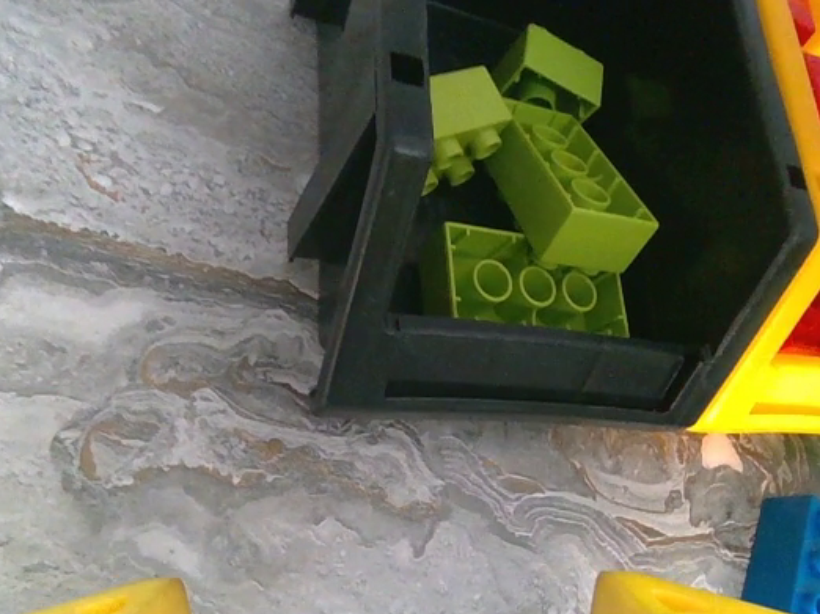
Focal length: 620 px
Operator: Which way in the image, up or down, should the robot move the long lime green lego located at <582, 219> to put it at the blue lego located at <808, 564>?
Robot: down
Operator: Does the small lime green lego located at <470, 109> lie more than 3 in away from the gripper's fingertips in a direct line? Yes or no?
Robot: yes
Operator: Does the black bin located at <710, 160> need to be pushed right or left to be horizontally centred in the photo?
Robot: left
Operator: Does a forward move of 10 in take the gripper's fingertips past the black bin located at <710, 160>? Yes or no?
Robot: yes
